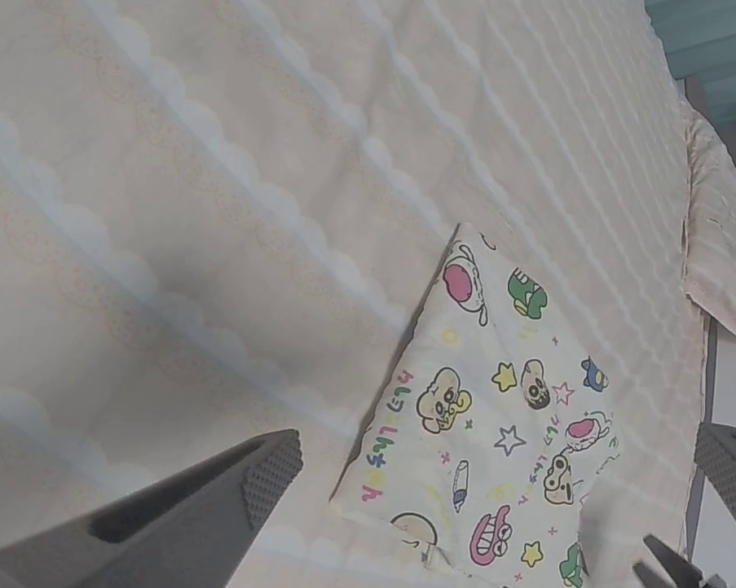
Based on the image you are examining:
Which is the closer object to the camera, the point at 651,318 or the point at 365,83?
the point at 365,83

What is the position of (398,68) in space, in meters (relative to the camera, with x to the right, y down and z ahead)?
(0.015, -0.165, 0.285)

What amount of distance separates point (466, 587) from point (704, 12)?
5.521 feet

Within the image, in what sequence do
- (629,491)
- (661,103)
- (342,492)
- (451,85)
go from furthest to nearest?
(661,103) > (629,491) > (451,85) > (342,492)

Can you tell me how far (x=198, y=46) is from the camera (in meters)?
0.203

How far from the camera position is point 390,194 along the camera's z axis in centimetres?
28.4

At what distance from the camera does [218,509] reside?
7.9cm

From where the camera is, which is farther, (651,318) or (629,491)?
(651,318)

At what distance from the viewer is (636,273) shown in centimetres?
57.6

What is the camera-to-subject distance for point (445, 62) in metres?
0.316

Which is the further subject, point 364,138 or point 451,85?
point 451,85

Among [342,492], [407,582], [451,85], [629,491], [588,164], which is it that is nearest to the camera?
[342,492]

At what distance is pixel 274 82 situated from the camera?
0.232 metres

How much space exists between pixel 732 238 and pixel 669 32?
2.766 ft

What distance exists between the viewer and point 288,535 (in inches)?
9.13

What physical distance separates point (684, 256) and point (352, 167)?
2.890ft

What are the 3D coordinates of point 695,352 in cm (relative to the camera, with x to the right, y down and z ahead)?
(76.9, 17.0, 81.8)

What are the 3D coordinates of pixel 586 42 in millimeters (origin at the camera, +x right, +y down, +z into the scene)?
(318, -386, 513)

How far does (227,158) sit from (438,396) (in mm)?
182

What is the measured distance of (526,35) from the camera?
1.309 feet

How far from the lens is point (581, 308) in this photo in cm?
45.1

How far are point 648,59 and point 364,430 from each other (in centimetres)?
106.1

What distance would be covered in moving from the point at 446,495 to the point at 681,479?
2.685 feet
